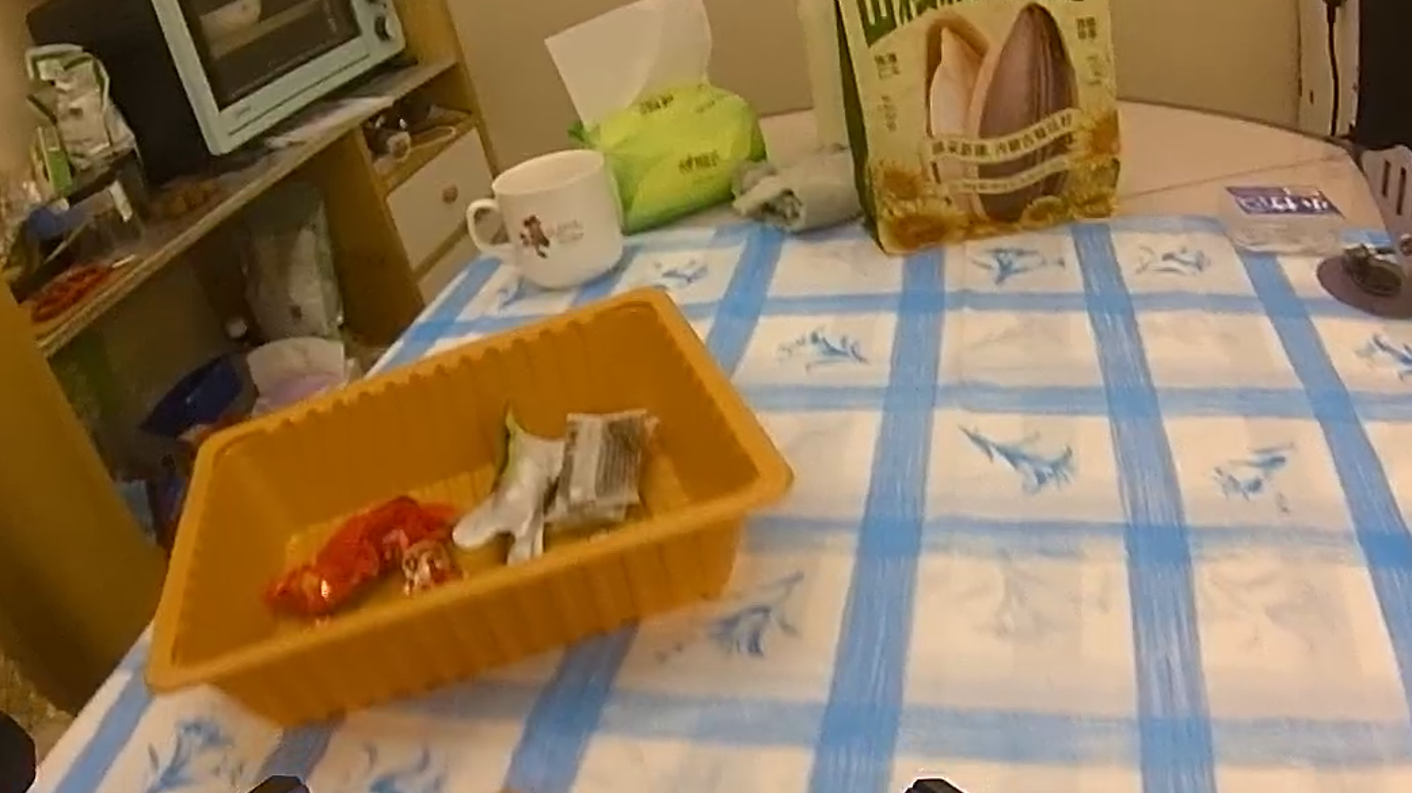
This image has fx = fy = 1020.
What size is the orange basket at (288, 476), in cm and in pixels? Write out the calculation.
Physical size ≈ 27.6 cm
Edge pixels: (158, 610), (754, 417)
Apparent size = √((754 − 158)² + (610 − 417)²) = 626 px
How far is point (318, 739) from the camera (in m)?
0.432
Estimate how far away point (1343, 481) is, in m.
0.391
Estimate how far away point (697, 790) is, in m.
0.364
